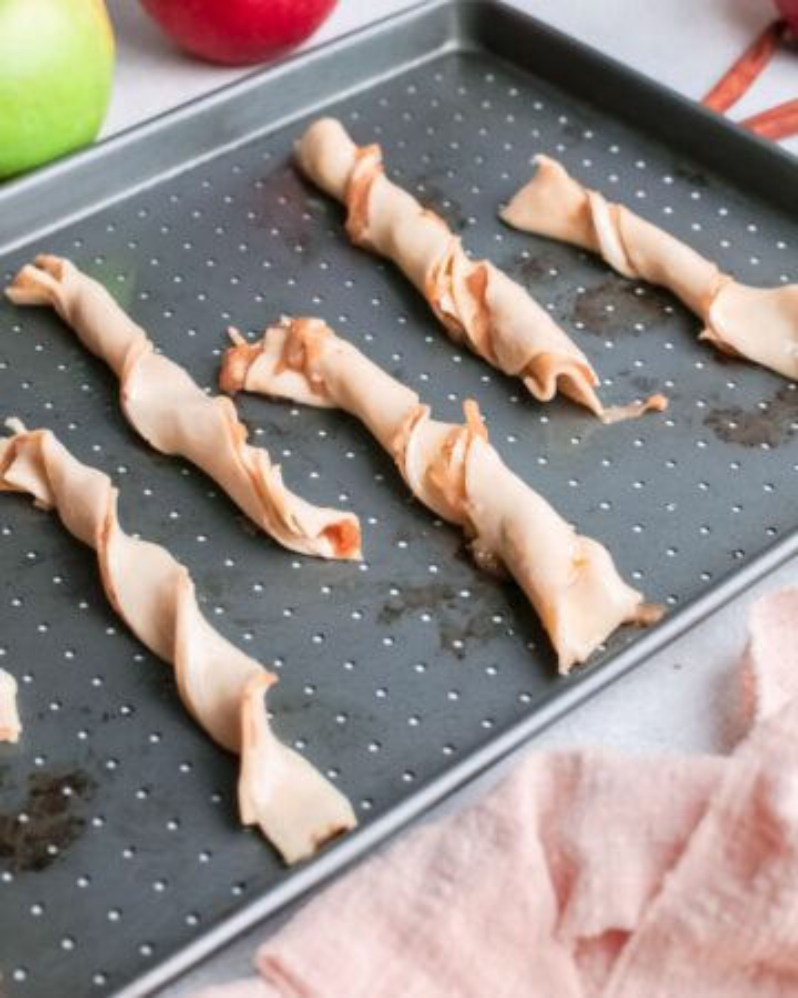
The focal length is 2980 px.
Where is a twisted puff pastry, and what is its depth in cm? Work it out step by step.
Location: (451, 480)
Opposite edges: (233, 333), (650, 622)
Size in pixels = √((650 - 233)² + (622 - 333)²) = 507 px
Actual size ≈ 14.5 cm
Distance = focal length × actual size / size in pixels = 2980 × 14.5 / 507 = 85.2 cm
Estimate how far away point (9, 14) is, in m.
0.959
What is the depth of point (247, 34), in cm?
104.7
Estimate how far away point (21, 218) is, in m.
0.975
